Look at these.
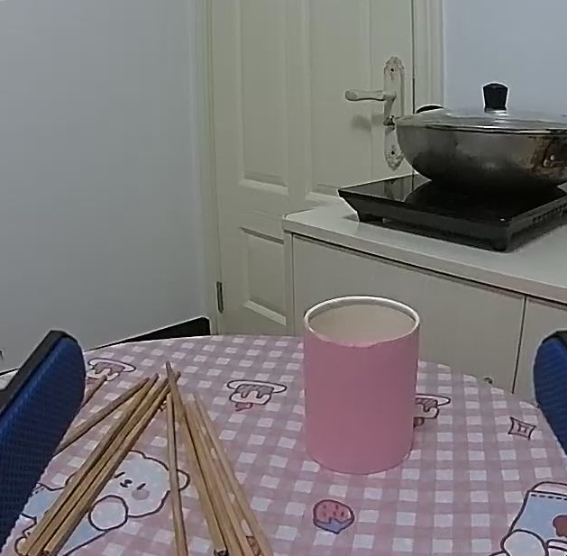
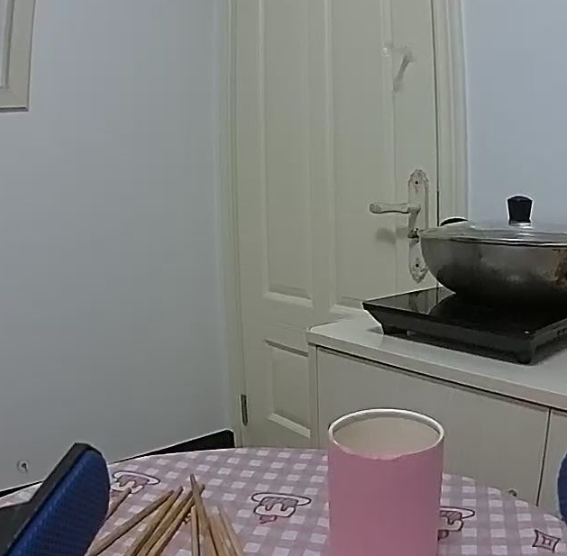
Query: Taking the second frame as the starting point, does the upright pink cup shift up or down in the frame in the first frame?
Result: Up
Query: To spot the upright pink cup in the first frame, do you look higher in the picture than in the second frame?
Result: Yes
